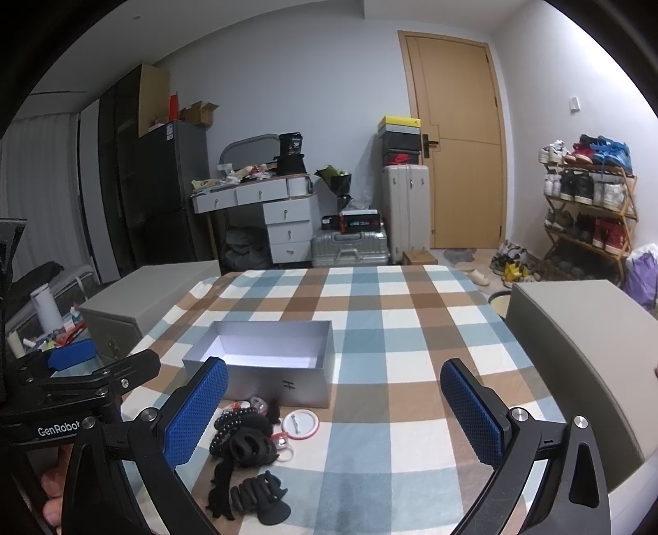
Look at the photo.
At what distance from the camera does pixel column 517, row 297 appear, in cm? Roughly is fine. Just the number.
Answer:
39
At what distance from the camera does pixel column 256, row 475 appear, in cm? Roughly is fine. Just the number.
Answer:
19
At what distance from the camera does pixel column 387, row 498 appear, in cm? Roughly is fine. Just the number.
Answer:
16
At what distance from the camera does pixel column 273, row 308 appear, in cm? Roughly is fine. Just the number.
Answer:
51
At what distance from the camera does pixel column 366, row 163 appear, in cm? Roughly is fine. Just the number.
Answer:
192
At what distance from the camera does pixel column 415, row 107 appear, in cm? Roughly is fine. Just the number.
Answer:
166
